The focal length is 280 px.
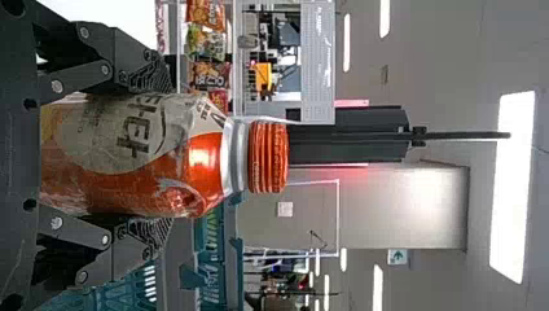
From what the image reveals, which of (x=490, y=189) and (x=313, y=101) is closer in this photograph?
(x=313, y=101)

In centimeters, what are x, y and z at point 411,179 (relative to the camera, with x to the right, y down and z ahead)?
(114.5, 21.1, 234.4)

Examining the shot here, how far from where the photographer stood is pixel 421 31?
10.545 feet

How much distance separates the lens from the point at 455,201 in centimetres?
234.3

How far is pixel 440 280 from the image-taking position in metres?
2.707

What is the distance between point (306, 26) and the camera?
1.569 meters

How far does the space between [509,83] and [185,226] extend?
2453 millimetres

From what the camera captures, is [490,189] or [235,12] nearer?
[235,12]

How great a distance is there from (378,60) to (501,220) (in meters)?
3.303

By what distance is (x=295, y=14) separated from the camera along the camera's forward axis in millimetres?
7512

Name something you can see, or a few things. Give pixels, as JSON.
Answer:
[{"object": "orange bottle", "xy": [194, 161]}]

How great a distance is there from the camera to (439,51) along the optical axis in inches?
111.51

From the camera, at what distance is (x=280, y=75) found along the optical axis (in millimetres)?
8620

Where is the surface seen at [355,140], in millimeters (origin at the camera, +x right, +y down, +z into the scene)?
(456, -78, 1584)

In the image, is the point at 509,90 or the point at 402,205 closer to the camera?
the point at 509,90

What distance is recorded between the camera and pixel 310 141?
159.5cm

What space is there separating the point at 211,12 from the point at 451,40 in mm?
2330

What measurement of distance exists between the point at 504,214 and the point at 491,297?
27.04 inches
